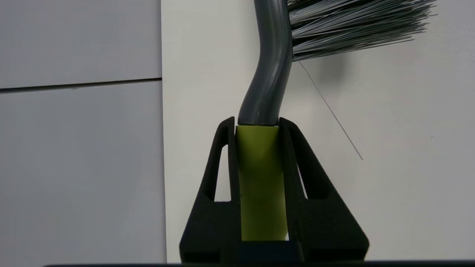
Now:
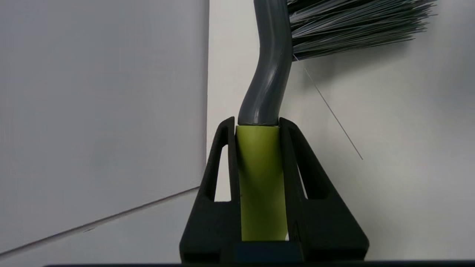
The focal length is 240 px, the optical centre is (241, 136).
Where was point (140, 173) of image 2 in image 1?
[108, 55]
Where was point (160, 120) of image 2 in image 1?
[122, 13]
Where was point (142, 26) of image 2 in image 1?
out of view
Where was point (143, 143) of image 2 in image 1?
[109, 30]
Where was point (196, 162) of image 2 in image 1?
[154, 57]
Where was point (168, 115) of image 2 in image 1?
[129, 10]
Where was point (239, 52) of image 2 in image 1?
out of view
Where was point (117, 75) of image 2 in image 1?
out of view
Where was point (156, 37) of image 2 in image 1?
out of view
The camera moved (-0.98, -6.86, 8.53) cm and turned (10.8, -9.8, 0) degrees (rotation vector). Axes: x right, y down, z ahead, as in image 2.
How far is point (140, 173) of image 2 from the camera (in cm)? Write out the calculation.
Same point in image 1: (108, 55)
Lens distortion: small
Corrected for the turn = (108, 55) rotated by (-10.8, 9.8, 0) degrees = (162, 107)
Shift in y = 107 - 173 = -66 px
Pixels from centre = 107 - 136 = -29 px
Depth = (focal length · move down - pixels from centre · move ahead) / shift = (240 · (-6.86) - (-29) · 8.53) / (-66) = (-1646.4 - (-247.37)) / (-66) = -1399.03 / (-66) = 21.2 cm
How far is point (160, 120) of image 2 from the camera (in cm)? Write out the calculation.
Same point in image 1: (122, 13)
Lens distortion: small
Corrected for the turn = (122, 13) rotated by (-10.8, 9.8, 0) degrees = (176, 71)
Shift in y = 71 - 120 = -49 px
Pixels from centre = 71 - 136 = -65 px
Depth = (focal length · move down - pixels from centre · move ahead) / shift = (240 · (-6.86) - (-65) · 8.53) / (-49) = (-1646.4 - (-554.45)) / (-49) = -1091.95 / (-49) = 22.3 cm
